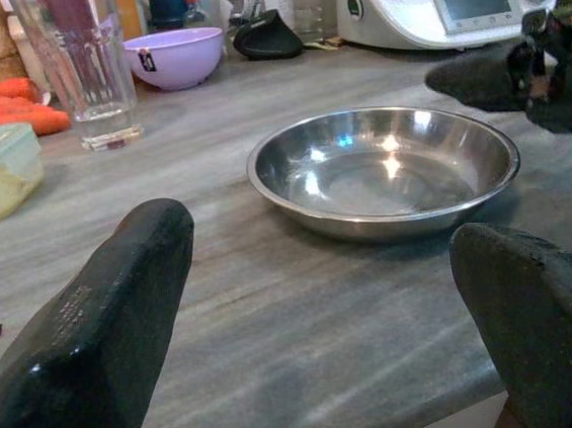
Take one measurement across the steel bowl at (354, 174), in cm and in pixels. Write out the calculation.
Real size: about 14.1 cm
Opposite edges: (248, 174), (515, 174)
Apparent size = 515 - 248 = 267 px
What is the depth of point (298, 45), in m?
0.65
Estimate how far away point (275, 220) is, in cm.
25.0
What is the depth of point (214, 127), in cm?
40.5
